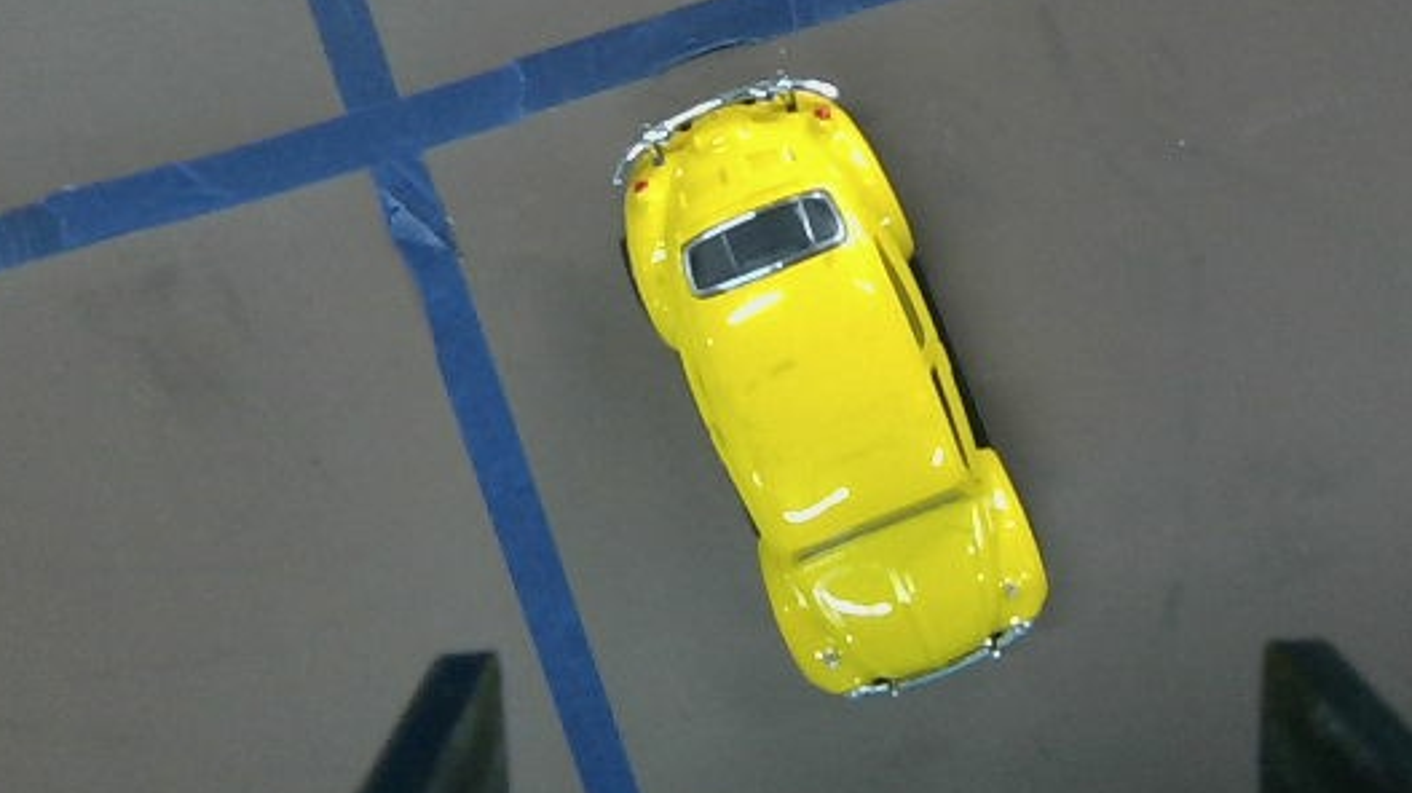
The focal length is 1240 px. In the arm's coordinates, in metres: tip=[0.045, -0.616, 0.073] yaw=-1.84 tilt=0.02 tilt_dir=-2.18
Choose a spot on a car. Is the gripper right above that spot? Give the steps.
Car: at (767, 239)
Spot straight below the gripper: (851, 551)
Error right in the image ≈ -0.014 m
Error up in the image ≈ 0.053 m
Image right, in the arm's axes = (cos(yaw), sin(yaw)) = (cos(-1.84), sin(-1.84)) = (-0.266, -0.964)
Image up, in the arm's axes = (-sin(yaw), cos(yaw)) = (0.964, -0.266)
Move = error right × image right + error up × image up = -0.014 × (-0.266, -0.964) + 0.053 × (0.964, -0.266) = (0.055, -0.001) m
Target = tip + move = (0.045, -0.616) + (0.055, -0.001) = (0.100, -0.617) m
Distance to move = √(0.055² + (-0.001)²) = 0.055 m
Lined up (within 0.02 m)? 0.055 ≥ 0.02, so no
